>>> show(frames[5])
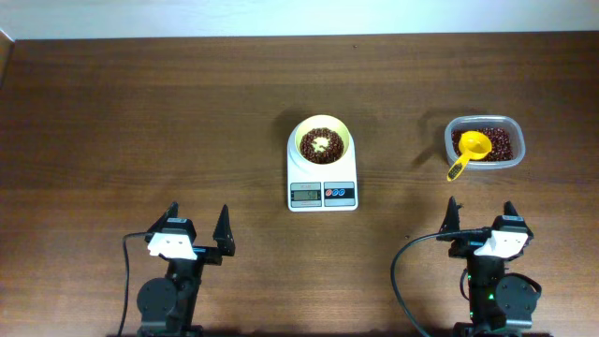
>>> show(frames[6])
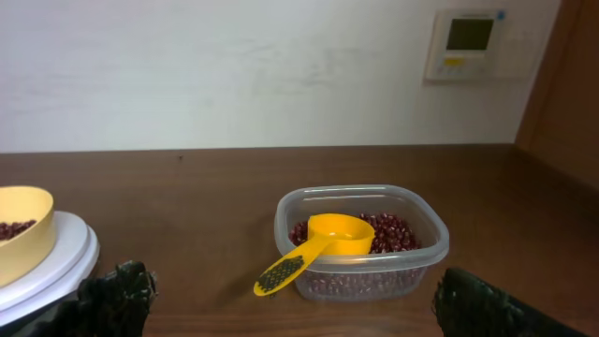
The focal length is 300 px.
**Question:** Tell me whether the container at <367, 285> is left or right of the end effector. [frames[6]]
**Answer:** right

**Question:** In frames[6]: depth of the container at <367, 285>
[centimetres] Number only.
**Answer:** 27.8

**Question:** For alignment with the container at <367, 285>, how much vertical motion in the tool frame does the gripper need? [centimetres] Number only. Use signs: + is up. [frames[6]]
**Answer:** -14.2

